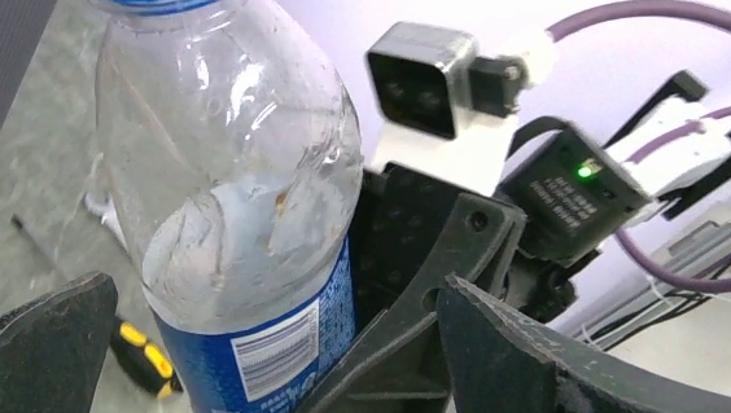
1. The point at [211, 359] — depth? Measure in millimeters.
157 mm.
2. For this image, determine the depth of the point at [340, 231]. Measure in millimeters.
158 mm.
3. What's the distance to the point at [484, 399] from the camera position? Measure in millimeters.
114 mm.
4. Is the point at [438, 225] or the point at [560, 241] the nearer one?
The point at [438, 225].
5. please estimate depth for the point at [432, 5]
Measure in millimeters.
685 mm.
